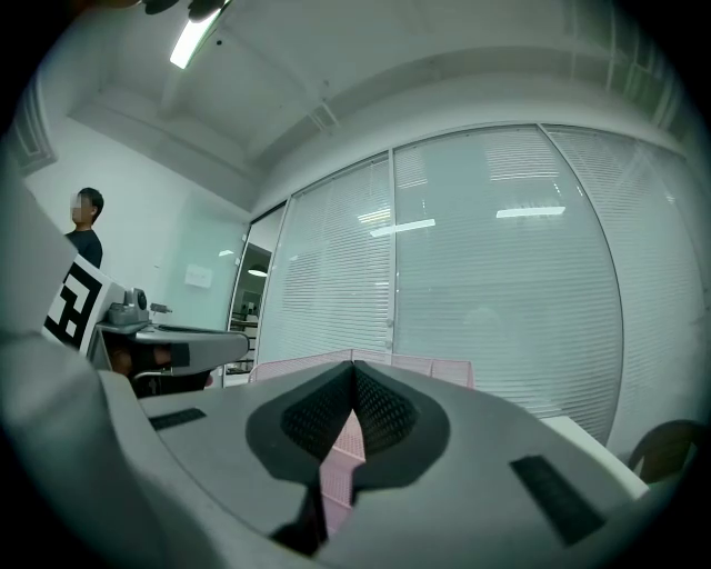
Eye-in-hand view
farther of point (304, 251) and point (290, 146) = point (290, 146)
point (442, 256) camera range = 68 cm
deeper of point (228, 160) and point (453, 208) = point (228, 160)
viewer distance to point (416, 289) = 71 cm
camera depth of point (451, 293) = 63 cm
point (416, 289) / point (290, 146) distance = 251 cm
distance between point (453, 208) and point (304, 251) = 99 cm
